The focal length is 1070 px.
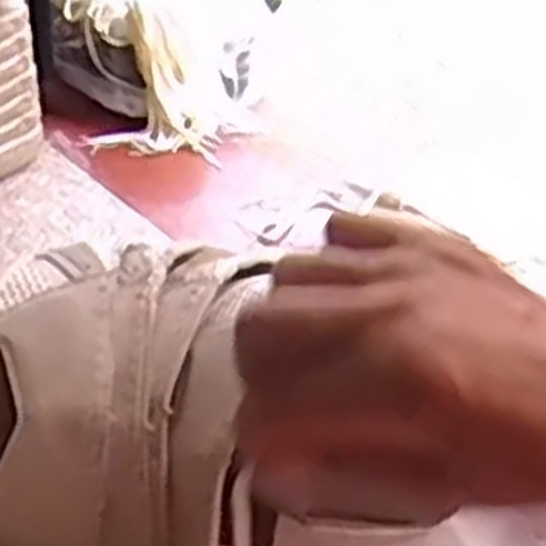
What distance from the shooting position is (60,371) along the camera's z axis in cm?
36.6

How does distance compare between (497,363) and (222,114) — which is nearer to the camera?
(497,363)

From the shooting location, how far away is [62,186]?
155.5cm

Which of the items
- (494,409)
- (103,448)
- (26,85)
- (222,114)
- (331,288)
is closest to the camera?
(494,409)

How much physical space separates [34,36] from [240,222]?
0.40m

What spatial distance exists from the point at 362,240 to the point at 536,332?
63 millimetres

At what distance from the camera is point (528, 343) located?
310 mm

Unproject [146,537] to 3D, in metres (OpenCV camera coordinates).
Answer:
(-0.042, 0.088, 0.371)

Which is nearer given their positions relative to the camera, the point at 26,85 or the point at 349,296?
the point at 349,296

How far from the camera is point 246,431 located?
0.34m

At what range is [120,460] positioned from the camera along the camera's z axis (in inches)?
14.23

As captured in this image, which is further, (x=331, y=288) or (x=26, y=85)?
(x=26, y=85)

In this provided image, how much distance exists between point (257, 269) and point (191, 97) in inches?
50.85

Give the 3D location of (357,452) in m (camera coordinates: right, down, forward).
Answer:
(0.025, 0.053, 0.322)

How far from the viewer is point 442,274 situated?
31.8 centimetres

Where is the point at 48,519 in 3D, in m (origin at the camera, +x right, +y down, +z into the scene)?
(-0.073, 0.080, 0.362)

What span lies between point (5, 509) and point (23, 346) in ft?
0.17

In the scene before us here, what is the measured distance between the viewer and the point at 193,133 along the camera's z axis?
65.37 inches

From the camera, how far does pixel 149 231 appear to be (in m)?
1.48

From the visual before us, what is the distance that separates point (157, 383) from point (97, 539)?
0.175ft

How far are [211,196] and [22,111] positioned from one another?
300 millimetres

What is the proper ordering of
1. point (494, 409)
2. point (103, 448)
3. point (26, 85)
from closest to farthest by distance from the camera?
point (494, 409) < point (103, 448) < point (26, 85)

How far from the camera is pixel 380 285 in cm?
31.7
